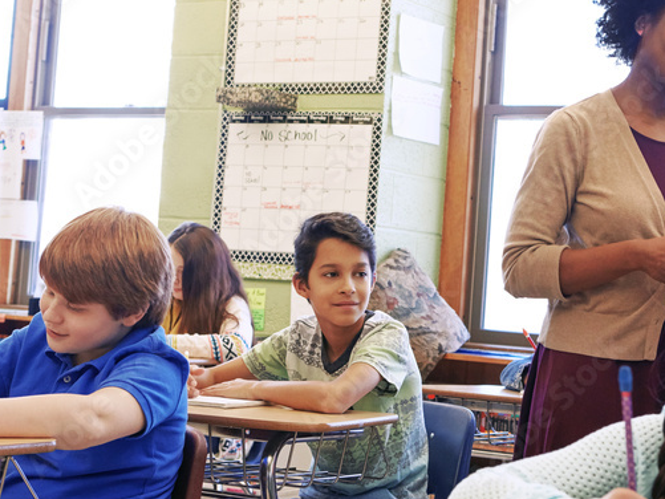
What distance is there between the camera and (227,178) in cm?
467

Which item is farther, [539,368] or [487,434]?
[487,434]

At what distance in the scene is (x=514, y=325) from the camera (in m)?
4.64

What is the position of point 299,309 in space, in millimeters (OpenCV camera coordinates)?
(-116, 214, 4468)

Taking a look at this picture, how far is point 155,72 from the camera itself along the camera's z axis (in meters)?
5.53

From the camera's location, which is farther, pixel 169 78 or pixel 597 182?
pixel 169 78

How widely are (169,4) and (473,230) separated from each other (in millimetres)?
1826

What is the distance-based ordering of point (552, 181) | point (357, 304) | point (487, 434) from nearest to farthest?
point (552, 181) < point (357, 304) < point (487, 434)

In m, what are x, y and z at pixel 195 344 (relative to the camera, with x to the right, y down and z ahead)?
(-0.37, 0.26, 3.43)

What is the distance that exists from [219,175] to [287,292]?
537 millimetres

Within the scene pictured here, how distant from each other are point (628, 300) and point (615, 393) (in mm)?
155

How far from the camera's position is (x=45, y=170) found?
18.9 ft

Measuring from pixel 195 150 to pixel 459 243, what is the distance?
3.52 ft

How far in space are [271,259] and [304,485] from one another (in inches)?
78.5

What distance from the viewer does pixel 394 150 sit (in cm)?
441

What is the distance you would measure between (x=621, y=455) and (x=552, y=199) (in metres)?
0.81

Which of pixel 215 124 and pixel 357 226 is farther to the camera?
pixel 215 124

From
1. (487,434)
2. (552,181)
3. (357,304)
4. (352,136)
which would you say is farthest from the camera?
(352,136)

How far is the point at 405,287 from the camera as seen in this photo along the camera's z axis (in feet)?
14.1

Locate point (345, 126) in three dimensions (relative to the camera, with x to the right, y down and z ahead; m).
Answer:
(0.05, -0.44, 4.42)

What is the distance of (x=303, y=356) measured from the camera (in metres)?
2.88

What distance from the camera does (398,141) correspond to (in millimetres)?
4439

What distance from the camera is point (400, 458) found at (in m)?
2.57
